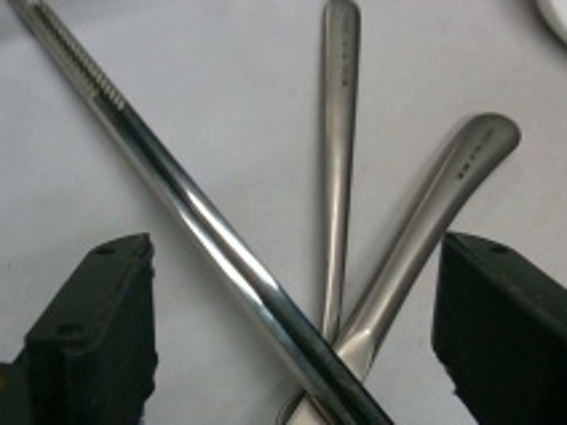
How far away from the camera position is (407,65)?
210 mm

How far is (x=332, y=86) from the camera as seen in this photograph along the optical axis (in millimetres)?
193

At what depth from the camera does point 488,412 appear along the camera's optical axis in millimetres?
89

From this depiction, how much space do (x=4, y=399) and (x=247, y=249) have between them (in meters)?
0.105

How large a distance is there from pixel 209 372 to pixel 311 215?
0.056 m

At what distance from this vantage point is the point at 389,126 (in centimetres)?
19.8

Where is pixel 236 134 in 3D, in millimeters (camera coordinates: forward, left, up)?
(174, 14, 23)

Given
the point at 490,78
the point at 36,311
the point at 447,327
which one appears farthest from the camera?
the point at 490,78

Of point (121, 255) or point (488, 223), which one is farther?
point (488, 223)

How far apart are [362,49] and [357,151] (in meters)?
0.040

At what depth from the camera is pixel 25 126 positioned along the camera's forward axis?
0.150 m

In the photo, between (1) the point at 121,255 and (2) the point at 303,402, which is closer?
(1) the point at 121,255

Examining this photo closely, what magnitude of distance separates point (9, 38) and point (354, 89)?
0.106 meters

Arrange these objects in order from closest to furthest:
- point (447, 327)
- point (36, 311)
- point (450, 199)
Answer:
point (447, 327), point (36, 311), point (450, 199)

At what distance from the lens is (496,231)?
0.201 meters

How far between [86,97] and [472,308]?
11.7 cm

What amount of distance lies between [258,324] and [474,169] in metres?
0.094

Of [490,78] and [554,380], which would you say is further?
[490,78]

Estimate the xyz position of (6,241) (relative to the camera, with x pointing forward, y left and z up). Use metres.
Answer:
(0.139, 0.068, -0.007)

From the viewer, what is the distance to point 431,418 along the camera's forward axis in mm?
168

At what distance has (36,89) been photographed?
0.155 meters

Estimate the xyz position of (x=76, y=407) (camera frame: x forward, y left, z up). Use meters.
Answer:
(0.066, 0.024, -0.023)

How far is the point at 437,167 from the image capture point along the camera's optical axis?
200 millimetres
